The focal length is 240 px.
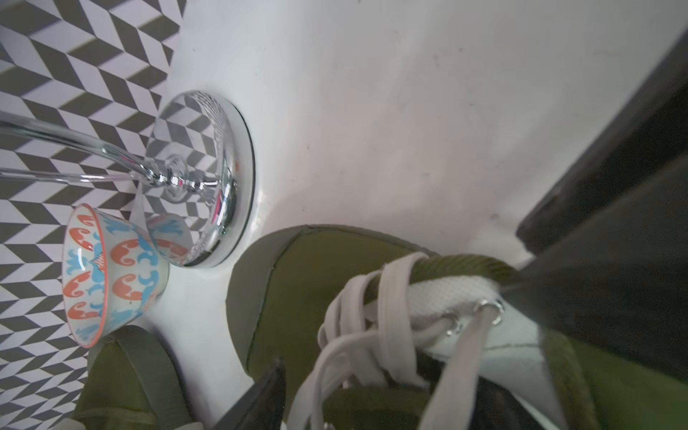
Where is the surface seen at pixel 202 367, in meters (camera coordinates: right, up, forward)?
(-0.148, -0.126, 0.227)

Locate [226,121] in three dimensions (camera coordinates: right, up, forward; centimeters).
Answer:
(-10.5, 7.7, 19.2)

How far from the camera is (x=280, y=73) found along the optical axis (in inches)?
7.32

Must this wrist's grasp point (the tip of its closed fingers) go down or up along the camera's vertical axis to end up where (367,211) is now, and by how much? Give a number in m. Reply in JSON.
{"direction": "up", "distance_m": 0.058}

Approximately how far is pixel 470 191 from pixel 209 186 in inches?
7.60

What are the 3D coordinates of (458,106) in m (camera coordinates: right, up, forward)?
(0.052, 0.058, 0.124)

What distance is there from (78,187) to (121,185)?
0.120ft

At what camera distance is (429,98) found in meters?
0.13

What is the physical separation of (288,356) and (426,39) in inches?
7.01

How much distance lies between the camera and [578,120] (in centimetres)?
10.1

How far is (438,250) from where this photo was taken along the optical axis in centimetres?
12.6

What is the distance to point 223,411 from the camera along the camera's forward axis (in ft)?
0.69

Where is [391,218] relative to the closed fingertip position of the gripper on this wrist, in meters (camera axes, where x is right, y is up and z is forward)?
(0.019, 0.054, 0.044)

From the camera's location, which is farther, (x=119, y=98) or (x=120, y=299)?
(x=119, y=98)

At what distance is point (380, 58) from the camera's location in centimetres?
14.6

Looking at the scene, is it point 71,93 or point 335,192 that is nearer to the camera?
point 335,192

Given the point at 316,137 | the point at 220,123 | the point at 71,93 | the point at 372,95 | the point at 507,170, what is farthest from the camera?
the point at 71,93

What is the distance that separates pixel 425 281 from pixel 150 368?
0.28 m

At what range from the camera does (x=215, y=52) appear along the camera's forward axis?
230 mm

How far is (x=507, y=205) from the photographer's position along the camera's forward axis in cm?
11.2

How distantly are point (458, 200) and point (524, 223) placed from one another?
50mm

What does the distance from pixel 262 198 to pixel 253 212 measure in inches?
0.59

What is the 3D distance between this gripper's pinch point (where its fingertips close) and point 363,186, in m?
0.09

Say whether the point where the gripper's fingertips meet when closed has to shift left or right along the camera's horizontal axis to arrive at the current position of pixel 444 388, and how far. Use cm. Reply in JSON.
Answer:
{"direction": "right", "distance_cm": 1.9}

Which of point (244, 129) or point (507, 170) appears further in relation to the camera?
point (244, 129)

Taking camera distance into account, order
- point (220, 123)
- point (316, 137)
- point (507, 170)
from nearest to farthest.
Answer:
1. point (507, 170)
2. point (316, 137)
3. point (220, 123)

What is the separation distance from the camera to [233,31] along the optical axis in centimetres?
21.6
